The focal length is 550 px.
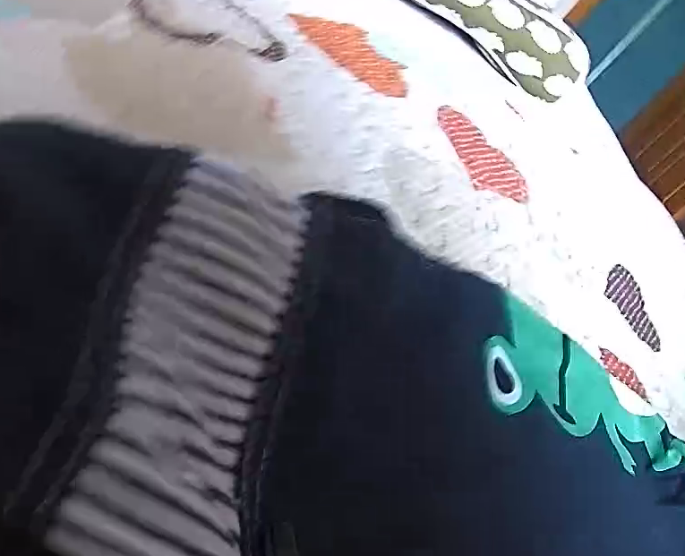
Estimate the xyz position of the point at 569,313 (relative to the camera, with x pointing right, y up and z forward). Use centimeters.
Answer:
(14.3, -1.6, 32.6)

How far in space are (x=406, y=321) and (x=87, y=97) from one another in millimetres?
160

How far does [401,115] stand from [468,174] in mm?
57

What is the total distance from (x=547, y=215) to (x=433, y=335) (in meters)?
0.25

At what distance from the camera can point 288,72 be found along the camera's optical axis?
0.32 metres

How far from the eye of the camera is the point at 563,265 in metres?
0.36

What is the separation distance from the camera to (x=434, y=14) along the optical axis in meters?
0.62

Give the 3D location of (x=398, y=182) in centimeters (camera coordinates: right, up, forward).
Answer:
(3.2, 5.3, 29.9)

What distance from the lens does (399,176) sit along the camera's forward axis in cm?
30.3

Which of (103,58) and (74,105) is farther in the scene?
(103,58)

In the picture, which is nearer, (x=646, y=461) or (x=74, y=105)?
(x=74, y=105)

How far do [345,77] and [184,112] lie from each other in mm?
147

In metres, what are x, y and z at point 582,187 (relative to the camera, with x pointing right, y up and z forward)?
(0.235, 0.096, 0.500)

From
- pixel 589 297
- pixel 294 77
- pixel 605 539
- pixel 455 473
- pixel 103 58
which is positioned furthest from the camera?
pixel 589 297

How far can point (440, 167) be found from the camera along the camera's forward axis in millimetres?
335

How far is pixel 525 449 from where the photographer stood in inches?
7.71

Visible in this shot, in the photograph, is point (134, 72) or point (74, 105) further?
point (134, 72)

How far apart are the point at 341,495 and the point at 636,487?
18.3cm

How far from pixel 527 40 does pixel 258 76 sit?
418 mm

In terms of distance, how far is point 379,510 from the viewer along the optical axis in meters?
0.14

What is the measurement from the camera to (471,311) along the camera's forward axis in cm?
21.8

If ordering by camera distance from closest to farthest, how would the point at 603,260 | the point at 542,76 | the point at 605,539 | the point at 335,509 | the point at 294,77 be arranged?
the point at 335,509 < the point at 605,539 < the point at 294,77 < the point at 603,260 < the point at 542,76

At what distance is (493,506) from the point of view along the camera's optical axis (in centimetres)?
17.1
